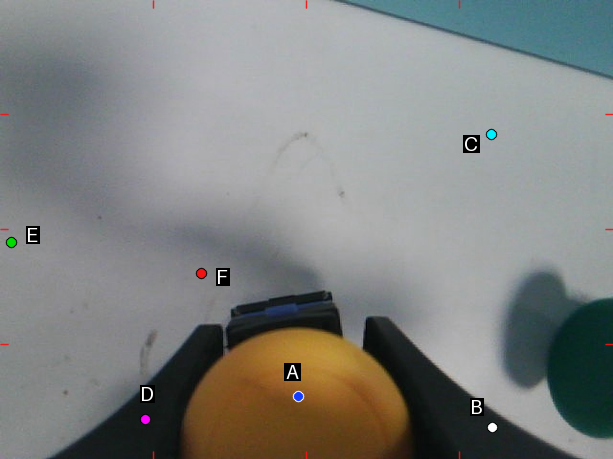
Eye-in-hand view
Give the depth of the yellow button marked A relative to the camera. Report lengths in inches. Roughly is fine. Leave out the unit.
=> 3
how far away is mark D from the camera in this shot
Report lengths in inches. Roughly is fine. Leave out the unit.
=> 3
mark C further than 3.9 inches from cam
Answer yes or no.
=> Yes
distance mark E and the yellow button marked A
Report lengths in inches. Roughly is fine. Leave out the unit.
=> 5
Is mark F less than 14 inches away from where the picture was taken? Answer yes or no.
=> Yes
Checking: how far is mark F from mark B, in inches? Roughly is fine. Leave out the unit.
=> 4
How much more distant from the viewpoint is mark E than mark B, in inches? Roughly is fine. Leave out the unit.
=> 3
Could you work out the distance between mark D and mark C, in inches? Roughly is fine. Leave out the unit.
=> 5
